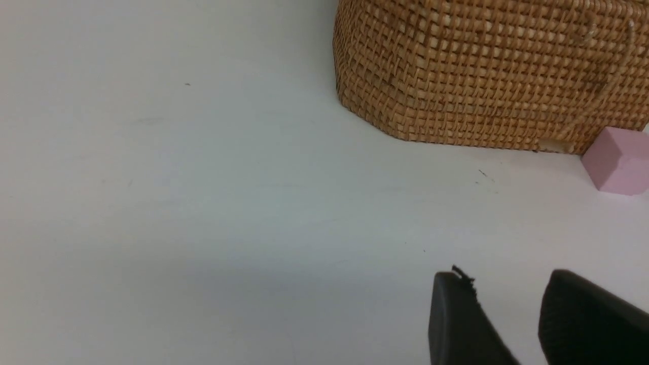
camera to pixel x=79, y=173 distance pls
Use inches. 10.3 inches
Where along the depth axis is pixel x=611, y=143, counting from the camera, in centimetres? 33.0 centimetres
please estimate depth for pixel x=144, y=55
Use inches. 13.9 inches
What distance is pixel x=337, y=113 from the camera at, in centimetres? 34.6 centimetres
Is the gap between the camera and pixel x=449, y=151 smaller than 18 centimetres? no
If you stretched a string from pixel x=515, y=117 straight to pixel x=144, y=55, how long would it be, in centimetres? 28.0 centimetres
